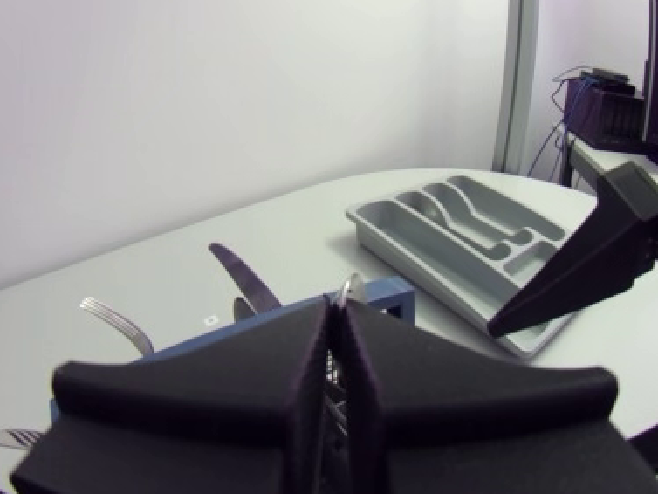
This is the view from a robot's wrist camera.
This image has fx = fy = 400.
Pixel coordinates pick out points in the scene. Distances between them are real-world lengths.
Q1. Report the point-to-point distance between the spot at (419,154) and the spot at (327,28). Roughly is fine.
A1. Just about 46 cm.

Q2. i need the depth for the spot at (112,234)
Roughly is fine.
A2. It's roughly 64 cm from the lens.

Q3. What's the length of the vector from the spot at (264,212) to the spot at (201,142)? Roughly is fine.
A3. I get 18 cm.

